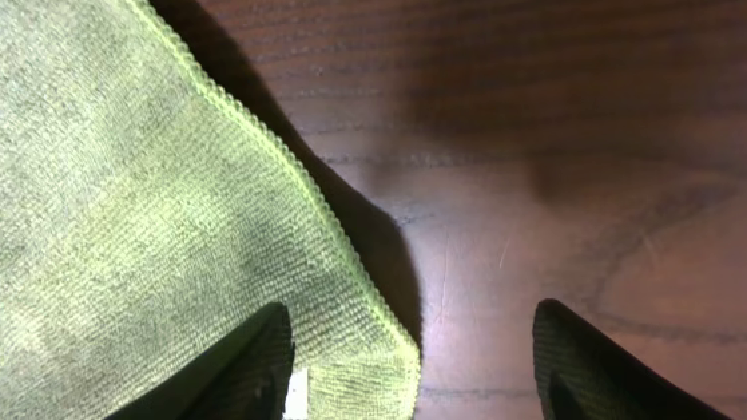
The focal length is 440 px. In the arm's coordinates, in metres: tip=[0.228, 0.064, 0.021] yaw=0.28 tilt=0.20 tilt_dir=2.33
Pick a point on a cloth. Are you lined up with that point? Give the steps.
Cloth: at (162, 228)
Going straight down, the gripper lands at: (417, 264)
Offset right in the image ≈ -0.076 m
Offset up in the image ≈ 0.010 m
Image right, in the arm's axes = (cos(yaw), sin(yaw)) = (cos(0.28), sin(0.28)) = (0.961, 0.276)
Image up, in the arm's axes = (-sin(yaw), cos(yaw)) = (-0.276, 0.961)
Move = offset right × image right + offset up × image up = -0.076 × (0.961, 0.276) + 0.010 × (-0.276, 0.961) = (-0.076, -0.011) m
Goal = tip + move = (0.228, 0.064) + (-0.076, -0.011) = (0.152, 0.053) m
Distance to move = √((-0.076)² + (-0.011)²) = 0.077 m
Lined up (within 0.02 m)? 0.077 ≥ 0.02, so no
